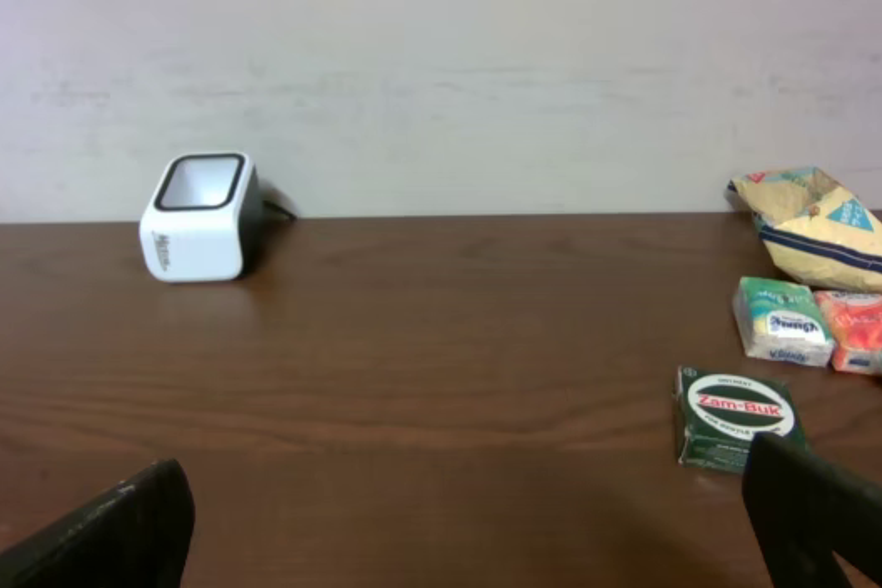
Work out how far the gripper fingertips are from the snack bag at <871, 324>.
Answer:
about 40.2 cm
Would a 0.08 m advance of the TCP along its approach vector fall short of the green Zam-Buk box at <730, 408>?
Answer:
yep
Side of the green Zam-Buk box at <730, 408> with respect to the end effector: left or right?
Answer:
right
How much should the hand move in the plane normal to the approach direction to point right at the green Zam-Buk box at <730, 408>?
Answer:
15.8 cm to the right, 11.4 cm down
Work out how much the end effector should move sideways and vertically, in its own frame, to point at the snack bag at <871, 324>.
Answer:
28.9 cm to the right, 10.0 cm down
